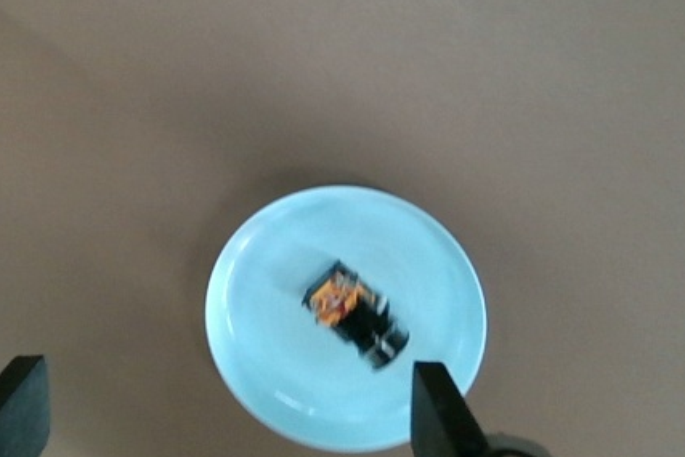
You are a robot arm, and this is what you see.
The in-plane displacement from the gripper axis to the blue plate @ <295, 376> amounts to 2.7 centimeters right and 12.8 centimeters down.
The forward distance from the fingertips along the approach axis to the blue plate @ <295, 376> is 25.4 centimeters.
